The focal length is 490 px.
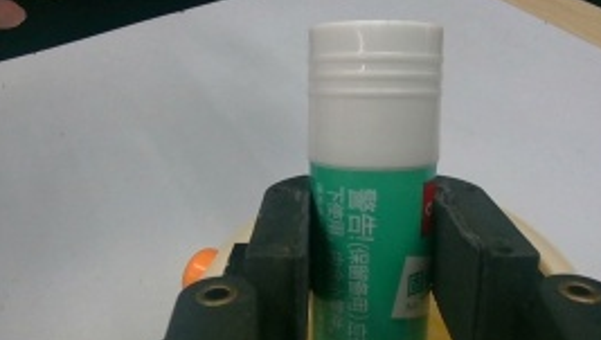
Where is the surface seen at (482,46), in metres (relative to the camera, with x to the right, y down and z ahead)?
(0.141, -0.095, 0.373)

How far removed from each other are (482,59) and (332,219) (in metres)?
0.312

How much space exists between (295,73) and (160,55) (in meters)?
0.113

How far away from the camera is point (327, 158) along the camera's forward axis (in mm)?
90

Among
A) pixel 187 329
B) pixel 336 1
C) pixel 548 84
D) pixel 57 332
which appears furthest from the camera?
pixel 336 1

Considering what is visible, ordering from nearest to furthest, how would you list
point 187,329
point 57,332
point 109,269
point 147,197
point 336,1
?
point 187,329
point 57,332
point 109,269
point 147,197
point 336,1

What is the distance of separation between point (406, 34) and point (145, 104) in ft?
0.965

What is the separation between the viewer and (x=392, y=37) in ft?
0.270

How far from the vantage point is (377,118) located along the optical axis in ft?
0.277

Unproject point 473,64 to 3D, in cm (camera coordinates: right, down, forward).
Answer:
(12.7, -7.7, 35.5)

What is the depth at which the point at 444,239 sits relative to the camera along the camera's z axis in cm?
8.7

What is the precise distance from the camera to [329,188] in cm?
9.0

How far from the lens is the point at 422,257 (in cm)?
9.1

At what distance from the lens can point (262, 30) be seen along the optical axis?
416mm

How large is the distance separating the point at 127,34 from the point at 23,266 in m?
0.240

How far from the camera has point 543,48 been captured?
363 mm

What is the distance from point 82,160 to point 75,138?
0.087ft

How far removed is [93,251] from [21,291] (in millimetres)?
36

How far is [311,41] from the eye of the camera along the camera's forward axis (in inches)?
3.57

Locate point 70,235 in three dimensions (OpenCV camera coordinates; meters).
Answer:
(-0.121, 0.035, 0.264)

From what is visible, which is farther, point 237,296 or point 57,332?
point 57,332

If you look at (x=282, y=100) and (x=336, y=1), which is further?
(x=336, y=1)
